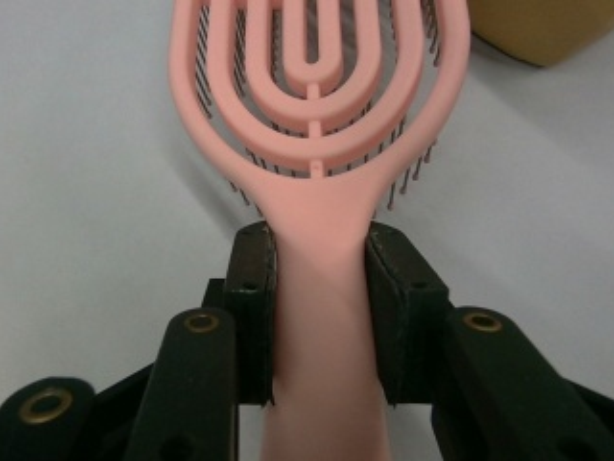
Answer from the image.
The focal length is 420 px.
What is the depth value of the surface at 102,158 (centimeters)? It's about 13.1 centimeters away.
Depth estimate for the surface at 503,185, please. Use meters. Approximately 0.131 meters.
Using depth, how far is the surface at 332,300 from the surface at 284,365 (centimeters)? Estimated: 1.5 centimeters.
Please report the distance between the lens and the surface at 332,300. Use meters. 0.079 meters or so.
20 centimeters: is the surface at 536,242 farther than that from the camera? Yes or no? No.
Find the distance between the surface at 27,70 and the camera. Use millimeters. It's about 143 millimeters away.
